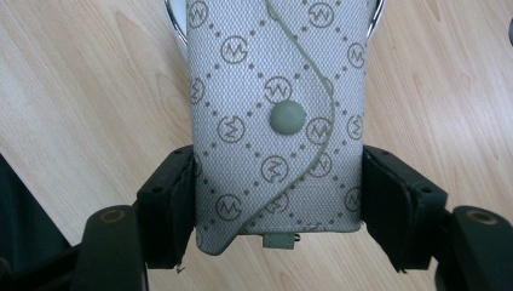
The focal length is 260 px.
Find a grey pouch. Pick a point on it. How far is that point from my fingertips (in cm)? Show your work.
Where the fingertips would meet: at (276, 160), depth: about 11.2 cm
Grey pouch: at (278, 121), depth: about 8.1 cm
Ahead = object depth - fingertip depth = 8.1 - 11.2 = -3.1 cm
Right of the fingertips: about -0.2 cm
Down from the fingertips: about -1.4 cm
Straight-line distance = sqrt(ahead^2 + right^2 + down^2) = sqrt((-3.1)^2 + (-0.2)^2 + (-1.4)^2) = 3.4 cm
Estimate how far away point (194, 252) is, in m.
0.234
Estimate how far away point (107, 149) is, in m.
0.213
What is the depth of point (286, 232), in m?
0.086
